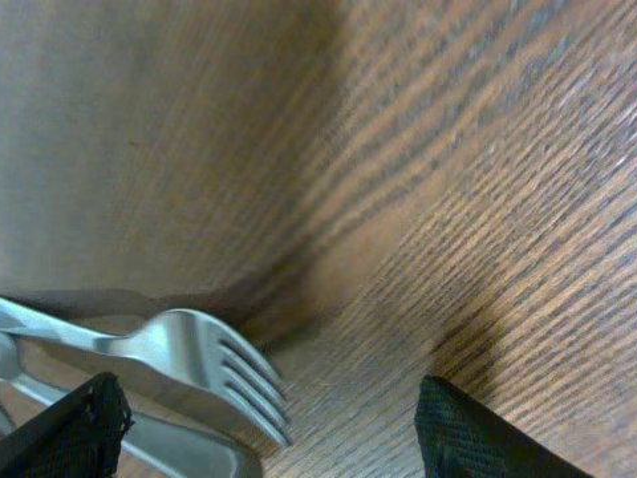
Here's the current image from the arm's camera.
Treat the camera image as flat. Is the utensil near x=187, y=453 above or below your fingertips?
below
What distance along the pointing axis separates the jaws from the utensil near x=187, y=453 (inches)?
1.0 in
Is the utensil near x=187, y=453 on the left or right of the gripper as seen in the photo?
left
